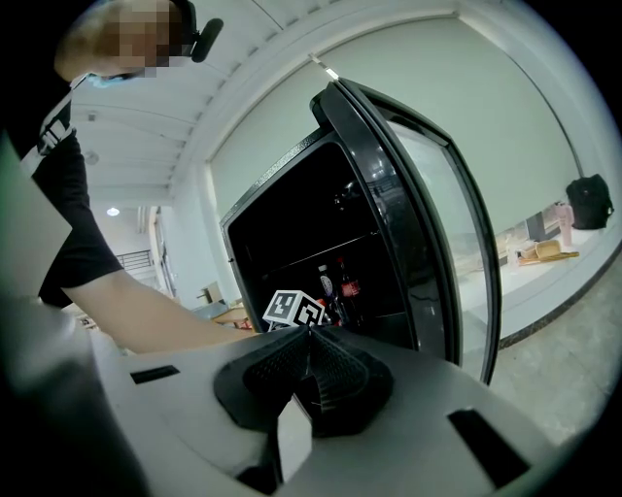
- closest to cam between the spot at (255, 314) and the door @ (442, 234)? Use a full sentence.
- Out of the spot at (255, 314) and the door @ (442, 234), closest to the camera is the door @ (442, 234).
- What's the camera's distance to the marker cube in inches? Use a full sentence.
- From the lens, the marker cube is about 9 inches away.
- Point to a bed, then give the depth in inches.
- I can't find the bed in this picture.
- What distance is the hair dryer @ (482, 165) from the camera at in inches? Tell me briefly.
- This photo doesn't show any hair dryer.
